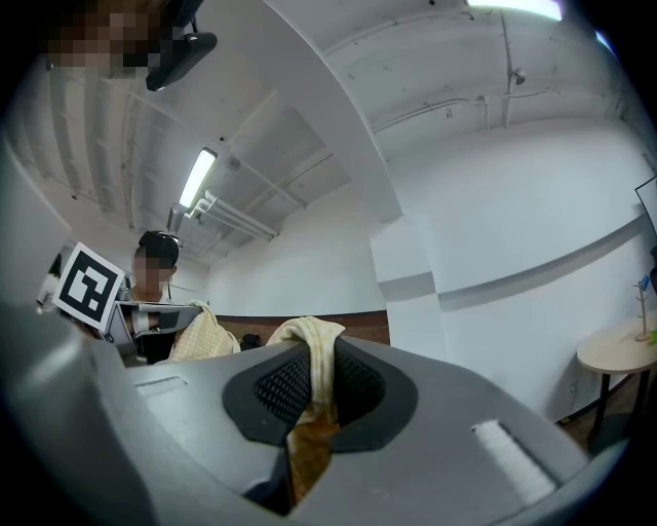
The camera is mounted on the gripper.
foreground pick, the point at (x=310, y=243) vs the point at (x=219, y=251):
the point at (x=310, y=243)
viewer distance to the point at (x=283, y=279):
2.15 m
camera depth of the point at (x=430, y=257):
1.17 m
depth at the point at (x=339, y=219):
1.91 m
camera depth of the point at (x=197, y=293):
3.99 m
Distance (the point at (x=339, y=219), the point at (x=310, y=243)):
0.50 m
